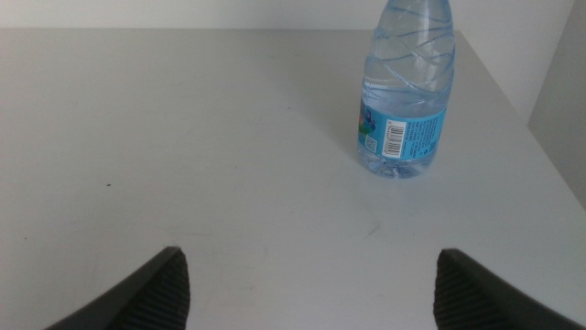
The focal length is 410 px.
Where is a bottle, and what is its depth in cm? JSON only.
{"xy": [409, 60], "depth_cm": 28.5}
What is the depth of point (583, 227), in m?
0.305
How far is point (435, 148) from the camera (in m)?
0.334
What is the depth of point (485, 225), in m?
0.308
